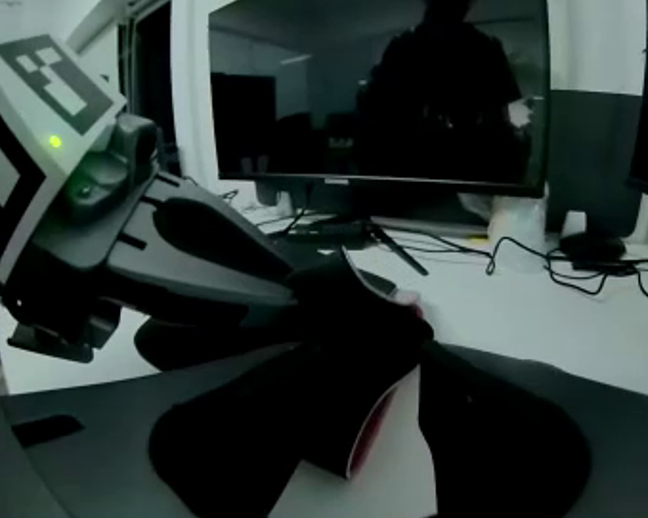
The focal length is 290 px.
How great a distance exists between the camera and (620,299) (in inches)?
9.59

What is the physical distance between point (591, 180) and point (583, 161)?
0.034 meters

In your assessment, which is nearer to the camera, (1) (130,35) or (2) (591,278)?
(2) (591,278)

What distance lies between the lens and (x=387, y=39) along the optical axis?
0.319 m

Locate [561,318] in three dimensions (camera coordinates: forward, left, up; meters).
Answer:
(0.251, -0.247, -0.074)

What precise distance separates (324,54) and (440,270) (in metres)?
0.372

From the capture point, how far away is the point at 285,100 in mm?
450

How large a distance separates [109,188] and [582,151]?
544mm

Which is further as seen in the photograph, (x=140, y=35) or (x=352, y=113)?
(x=140, y=35)

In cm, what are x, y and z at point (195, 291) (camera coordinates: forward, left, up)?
(13.1, 5.8, -1.6)

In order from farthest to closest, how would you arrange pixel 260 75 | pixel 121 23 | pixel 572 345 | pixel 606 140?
pixel 121 23
pixel 260 75
pixel 606 140
pixel 572 345

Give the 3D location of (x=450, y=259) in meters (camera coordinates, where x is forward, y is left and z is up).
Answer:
(0.402, -0.184, -0.004)

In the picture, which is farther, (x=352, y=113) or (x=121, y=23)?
(x=121, y=23)

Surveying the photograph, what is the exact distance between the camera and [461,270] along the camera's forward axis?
1.219 ft

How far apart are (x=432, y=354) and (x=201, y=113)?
103.8cm

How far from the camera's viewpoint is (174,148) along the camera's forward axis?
0.969 metres

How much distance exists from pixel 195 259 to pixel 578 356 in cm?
30.9

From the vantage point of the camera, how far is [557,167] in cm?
35.0

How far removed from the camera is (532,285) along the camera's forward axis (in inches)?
12.27

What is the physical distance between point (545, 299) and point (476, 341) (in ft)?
0.386

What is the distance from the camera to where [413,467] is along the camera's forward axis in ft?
0.561

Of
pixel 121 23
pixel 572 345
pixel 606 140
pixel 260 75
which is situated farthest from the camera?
pixel 121 23

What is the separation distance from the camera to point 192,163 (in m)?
0.957
